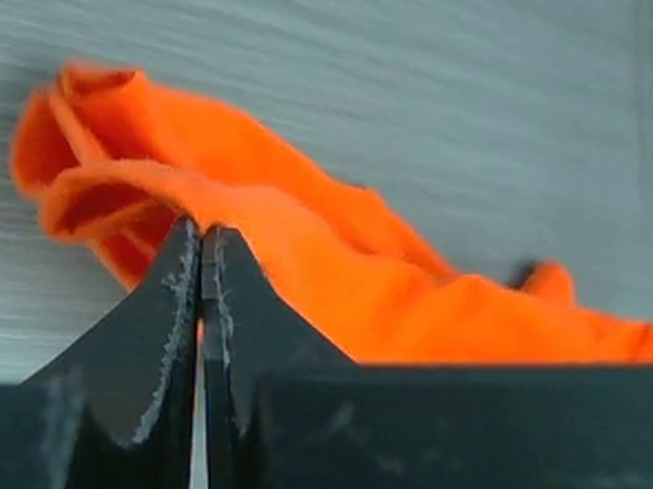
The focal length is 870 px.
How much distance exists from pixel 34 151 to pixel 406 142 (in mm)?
211

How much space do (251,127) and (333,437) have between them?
1.108 ft

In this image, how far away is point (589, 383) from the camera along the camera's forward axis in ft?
0.121

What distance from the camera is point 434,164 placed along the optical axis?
469 mm

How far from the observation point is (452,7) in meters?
0.482

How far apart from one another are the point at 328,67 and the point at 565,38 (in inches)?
7.55

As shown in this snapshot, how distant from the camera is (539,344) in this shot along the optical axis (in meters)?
0.410

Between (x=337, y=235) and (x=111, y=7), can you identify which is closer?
(x=111, y=7)

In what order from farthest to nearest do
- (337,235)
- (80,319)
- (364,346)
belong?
(337,235) > (364,346) > (80,319)

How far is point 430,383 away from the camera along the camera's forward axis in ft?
0.119

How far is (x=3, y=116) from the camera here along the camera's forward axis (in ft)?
1.058

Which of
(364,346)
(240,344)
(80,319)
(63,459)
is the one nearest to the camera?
(63,459)

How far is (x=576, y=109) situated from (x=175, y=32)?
28.2 cm

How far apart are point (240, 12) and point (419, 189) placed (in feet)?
0.446

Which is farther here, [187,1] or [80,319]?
[187,1]

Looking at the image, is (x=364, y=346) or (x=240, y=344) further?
(x=364, y=346)

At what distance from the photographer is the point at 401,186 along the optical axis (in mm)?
454

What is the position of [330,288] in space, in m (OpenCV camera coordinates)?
(0.001, 0.017, 0.351)

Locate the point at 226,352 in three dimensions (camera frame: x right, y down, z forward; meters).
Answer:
(-0.011, 0.011, 0.092)

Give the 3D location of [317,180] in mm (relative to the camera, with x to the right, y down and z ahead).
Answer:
(-5, -29, 392)

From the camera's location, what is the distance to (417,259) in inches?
17.25

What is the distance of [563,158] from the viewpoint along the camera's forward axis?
0.538 metres

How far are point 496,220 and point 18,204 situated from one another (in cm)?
27.3
